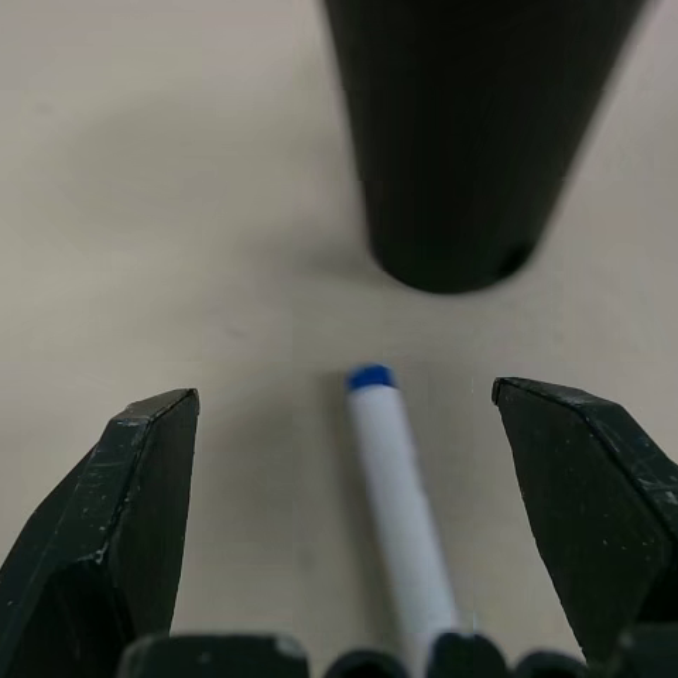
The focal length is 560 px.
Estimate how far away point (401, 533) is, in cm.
13.0
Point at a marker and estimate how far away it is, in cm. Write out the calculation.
Position in the image: (401, 497)
Edge pixels: (374, 526), (431, 513)
Apparent span = sqrt((431 - 374)^2 + (526 - 513)^2) = 58 px
Physical span: about 1.4 cm
Depth = focal length * physical span / apparent span = 560 * 1.4 / 58 = 13.5 cm
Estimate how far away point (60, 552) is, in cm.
6.0
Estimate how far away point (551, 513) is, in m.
0.084
